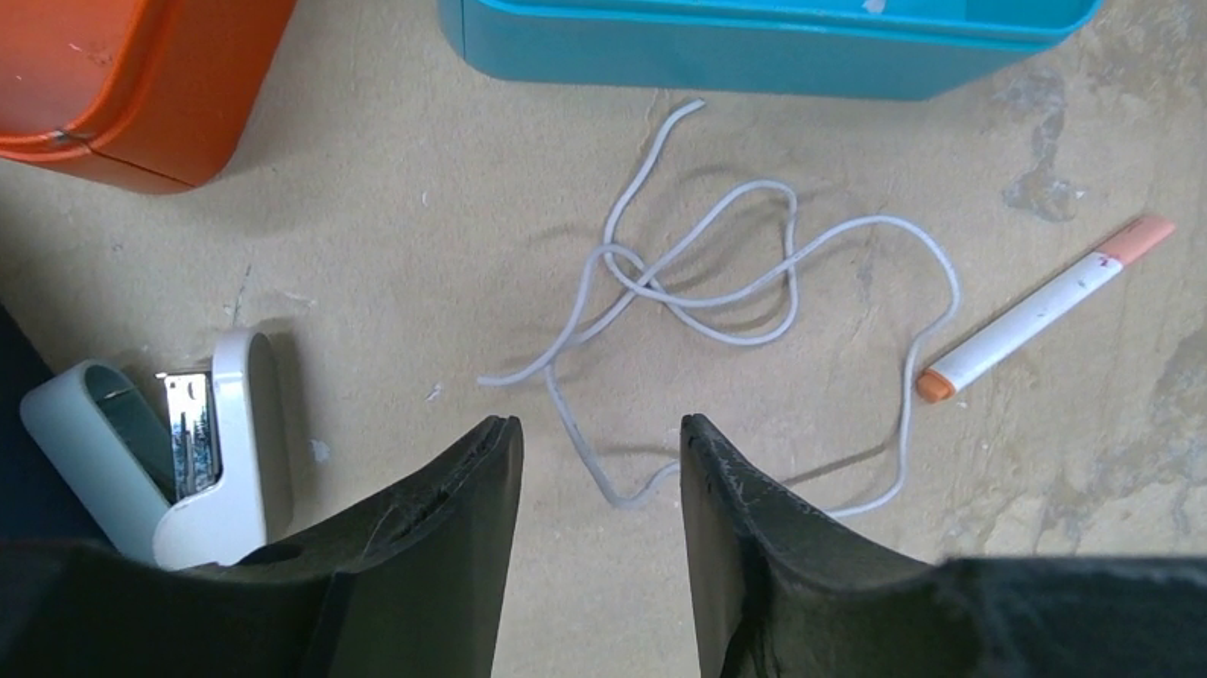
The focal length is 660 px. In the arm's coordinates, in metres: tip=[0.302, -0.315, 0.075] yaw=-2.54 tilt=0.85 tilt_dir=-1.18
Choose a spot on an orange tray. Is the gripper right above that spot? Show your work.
Orange tray: at (128, 32)
Spot straight below the gripper: (561, 395)
Gap right in the image ≈ -0.094 m
Gap up in the image ≈ 0.080 m
Image right, in the arm's axes = (cos(yaw), sin(yaw)) = (cos(-2.54), sin(-2.54)) = (-0.824, -0.566)
Image up, in the arm's axes = (-sin(yaw), cos(yaw)) = (0.566, -0.824)
Move = gap right × image right + gap up × image up = -0.094 × (-0.824, -0.566) + 0.080 × (0.566, -0.824) = (0.123, -0.013) m
New position = tip + move = (0.302, -0.315) + (0.123, -0.013) = (0.425, -0.328) m
Length of the move = √(0.123² + (-0.013)²) = 0.124 m
Lined up (within 0.02 m)? 0.124 ≥ 0.02, so no
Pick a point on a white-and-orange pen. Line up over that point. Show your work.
White-and-orange pen: at (1086, 275)
Spot straight below the gripper: (561, 395)
Gap right in the image ≈ 0.196 m
Gap up in the image ≈ 0.041 m
Image right, in the arm's axes = (cos(yaw), sin(yaw)) = (cos(-2.54), sin(-2.54)) = (-0.824, -0.566)
Image up, in the arm's axes = (-sin(yaw), cos(yaw)) = (0.566, -0.824)
Move = gap right × image right + gap up × image up = 0.196 × (-0.824, -0.566) + 0.041 × (0.566, -0.824) = (-0.138, -0.145) m
New position = tip + move = (0.302, -0.315) + (-0.138, -0.145) = (0.164, -0.460) m
Length of the move = √((-0.138)² + (-0.145)²) = 0.200 m
Lined up already (within 0.02 m)? 0.200 ≥ 0.02, so no
